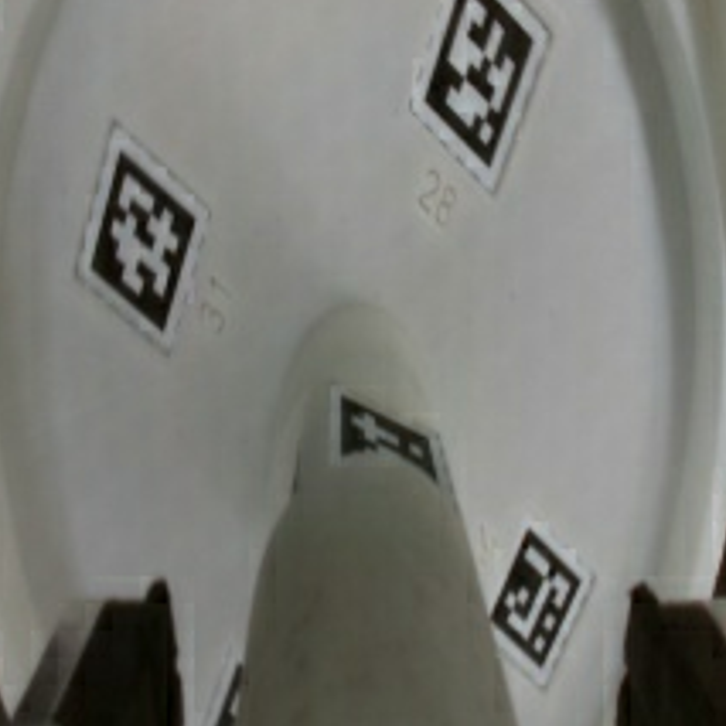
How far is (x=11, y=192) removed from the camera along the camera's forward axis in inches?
5.23

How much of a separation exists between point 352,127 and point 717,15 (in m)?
0.087

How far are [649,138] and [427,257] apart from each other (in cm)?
5.9

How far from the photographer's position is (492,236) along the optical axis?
0.470 feet

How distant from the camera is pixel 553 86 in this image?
0.449 feet

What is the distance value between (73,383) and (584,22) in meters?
0.142

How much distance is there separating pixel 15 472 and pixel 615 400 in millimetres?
165

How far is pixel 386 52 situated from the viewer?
133 millimetres

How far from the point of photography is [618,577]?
16.3 cm

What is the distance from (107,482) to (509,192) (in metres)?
0.118

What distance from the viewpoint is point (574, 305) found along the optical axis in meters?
0.148

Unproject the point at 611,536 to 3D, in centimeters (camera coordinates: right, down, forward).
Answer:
(7.4, 2.9, 16.1)

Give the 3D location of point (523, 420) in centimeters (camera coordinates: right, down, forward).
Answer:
(4.5, 0.9, 15.3)

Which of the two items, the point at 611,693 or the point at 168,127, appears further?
the point at 611,693

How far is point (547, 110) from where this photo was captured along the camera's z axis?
138mm

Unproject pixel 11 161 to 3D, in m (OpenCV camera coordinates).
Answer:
(-0.085, -0.027, 0.131)

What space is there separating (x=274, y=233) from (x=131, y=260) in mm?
37

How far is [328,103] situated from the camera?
0.443ft

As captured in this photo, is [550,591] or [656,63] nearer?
[656,63]

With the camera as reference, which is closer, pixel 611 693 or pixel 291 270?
pixel 291 270

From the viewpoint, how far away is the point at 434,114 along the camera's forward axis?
137 mm
